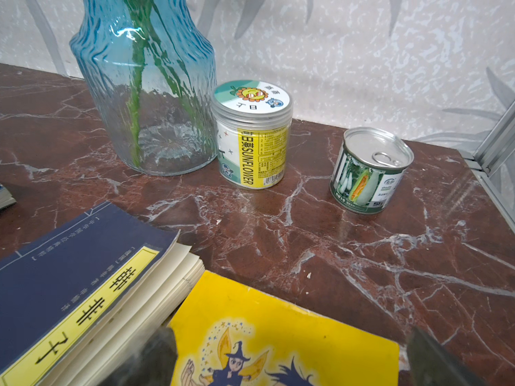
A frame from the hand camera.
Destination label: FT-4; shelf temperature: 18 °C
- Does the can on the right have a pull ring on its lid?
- Yes, there is a pull ring on top of the can.
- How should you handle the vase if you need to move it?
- Grip it gently and keep it upright, since it looks like glass and has stems inside.
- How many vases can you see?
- One vase
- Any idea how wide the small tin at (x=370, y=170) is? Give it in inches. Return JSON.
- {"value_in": 2.7}
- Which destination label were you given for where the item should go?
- FT-4
